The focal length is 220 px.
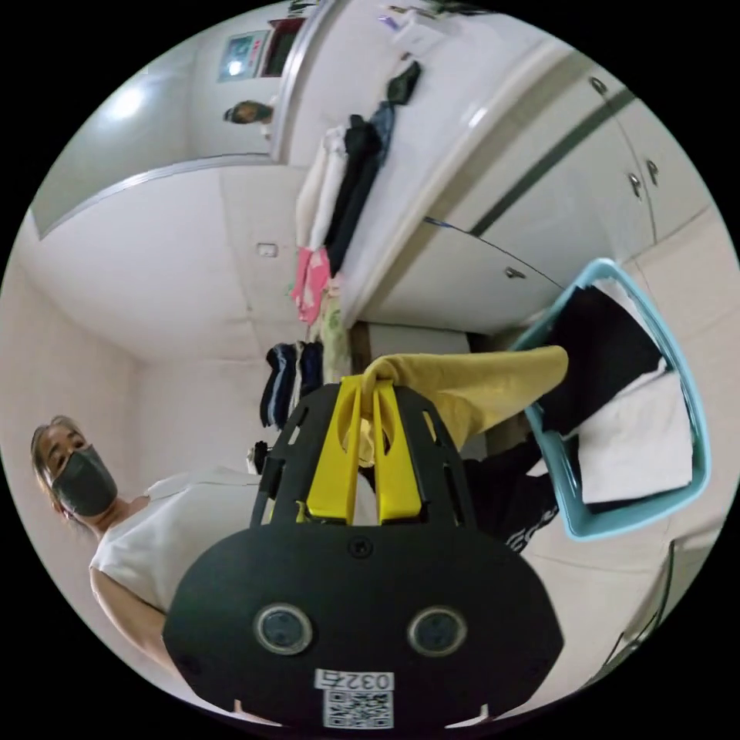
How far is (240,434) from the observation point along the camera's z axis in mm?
1503

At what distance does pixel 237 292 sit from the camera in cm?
95.9

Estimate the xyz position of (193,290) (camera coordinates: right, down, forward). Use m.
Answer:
(-0.906, -0.445, 0.852)

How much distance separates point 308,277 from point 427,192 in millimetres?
643

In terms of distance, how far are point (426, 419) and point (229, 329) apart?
158.1 centimetres

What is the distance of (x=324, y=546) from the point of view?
0.04m

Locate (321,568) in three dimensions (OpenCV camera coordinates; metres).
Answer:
(-0.011, 0.045, 0.039)

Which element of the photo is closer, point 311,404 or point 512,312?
point 311,404

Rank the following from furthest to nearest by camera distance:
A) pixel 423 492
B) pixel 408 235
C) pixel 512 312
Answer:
pixel 512 312 > pixel 408 235 > pixel 423 492

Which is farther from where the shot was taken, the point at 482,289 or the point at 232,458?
the point at 232,458

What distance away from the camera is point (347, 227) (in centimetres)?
40.7

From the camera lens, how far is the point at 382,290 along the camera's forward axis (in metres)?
0.43

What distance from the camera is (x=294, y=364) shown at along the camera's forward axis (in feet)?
2.25

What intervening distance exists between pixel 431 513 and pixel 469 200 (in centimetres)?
35.0

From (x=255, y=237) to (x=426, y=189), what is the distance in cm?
74.1

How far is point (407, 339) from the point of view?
616 millimetres

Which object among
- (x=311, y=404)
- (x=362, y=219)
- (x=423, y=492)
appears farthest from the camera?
(x=362, y=219)

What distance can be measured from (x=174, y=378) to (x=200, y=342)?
0.49m

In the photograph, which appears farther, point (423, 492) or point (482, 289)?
point (482, 289)

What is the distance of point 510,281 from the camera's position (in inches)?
15.93

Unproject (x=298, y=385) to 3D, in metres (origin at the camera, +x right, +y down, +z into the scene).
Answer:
(-0.232, 0.027, 0.699)

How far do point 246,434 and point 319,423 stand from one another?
69.72 inches

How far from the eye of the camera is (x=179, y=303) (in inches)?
35.47
